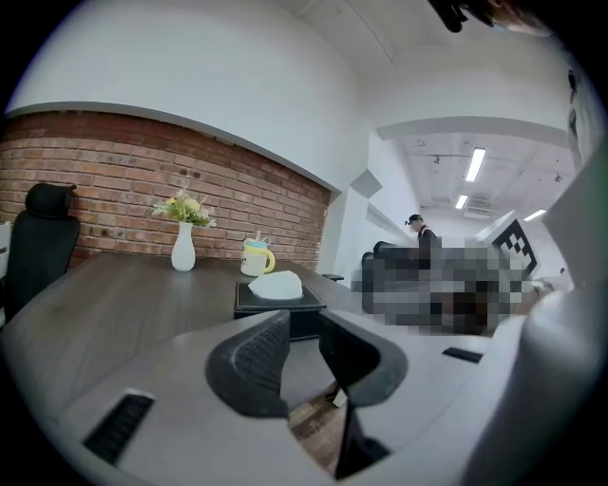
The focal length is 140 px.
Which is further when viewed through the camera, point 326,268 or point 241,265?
point 326,268

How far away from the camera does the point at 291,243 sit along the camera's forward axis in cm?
112.4

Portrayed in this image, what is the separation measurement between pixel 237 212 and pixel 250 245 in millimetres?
298

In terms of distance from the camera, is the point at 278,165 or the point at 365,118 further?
the point at 365,118

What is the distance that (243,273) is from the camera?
649 mm

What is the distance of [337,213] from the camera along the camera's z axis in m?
1.249

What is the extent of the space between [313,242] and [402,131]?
1391mm

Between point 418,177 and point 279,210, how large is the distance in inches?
172.38

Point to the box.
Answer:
[279, 309]

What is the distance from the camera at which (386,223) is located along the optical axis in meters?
2.439

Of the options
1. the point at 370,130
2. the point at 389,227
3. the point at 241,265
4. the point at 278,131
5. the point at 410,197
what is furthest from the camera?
the point at 410,197

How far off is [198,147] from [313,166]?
28.87 inches

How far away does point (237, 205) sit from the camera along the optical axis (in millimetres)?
794

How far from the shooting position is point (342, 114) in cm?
104.9

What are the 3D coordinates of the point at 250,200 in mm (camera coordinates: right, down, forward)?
(-342, -266, 844)

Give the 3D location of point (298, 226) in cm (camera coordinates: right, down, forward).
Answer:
(-5.0, -13.5, 114.3)

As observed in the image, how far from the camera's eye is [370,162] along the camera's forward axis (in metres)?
1.071

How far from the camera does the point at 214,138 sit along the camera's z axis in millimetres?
610
